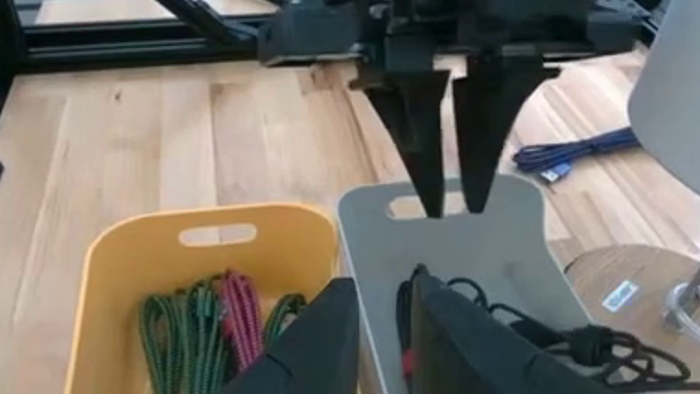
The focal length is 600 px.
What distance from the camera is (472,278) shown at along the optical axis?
1.422ft

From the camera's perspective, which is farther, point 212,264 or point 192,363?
point 212,264

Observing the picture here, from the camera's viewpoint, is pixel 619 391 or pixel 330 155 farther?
pixel 330 155

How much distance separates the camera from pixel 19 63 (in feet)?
2.013

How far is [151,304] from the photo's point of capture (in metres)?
0.375

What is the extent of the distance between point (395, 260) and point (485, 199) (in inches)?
5.08

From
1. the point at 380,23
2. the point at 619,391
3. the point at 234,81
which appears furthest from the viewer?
the point at 234,81

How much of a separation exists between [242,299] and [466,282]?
16.4 centimetres

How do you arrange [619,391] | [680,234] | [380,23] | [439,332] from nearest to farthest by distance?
1. [439,332]
2. [380,23]
3. [619,391]
4. [680,234]

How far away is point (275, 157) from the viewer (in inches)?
21.03

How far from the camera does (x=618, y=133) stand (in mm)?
578

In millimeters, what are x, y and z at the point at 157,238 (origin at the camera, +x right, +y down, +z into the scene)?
(-119, 26, 364)

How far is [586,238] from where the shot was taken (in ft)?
1.566

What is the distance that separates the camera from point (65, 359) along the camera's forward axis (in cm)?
37.0

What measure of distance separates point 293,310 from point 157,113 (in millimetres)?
288

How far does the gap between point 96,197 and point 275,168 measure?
151mm

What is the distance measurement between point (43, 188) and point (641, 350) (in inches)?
17.86

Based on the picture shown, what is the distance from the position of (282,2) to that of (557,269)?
1.693 ft

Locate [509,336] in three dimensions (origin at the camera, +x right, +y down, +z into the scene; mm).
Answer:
(21, 19, 80)

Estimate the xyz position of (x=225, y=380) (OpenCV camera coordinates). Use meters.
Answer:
(-0.072, 0.106, 0.340)

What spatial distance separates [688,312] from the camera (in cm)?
36.9

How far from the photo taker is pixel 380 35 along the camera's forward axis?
10.52 inches

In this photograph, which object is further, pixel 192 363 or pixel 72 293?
pixel 72 293
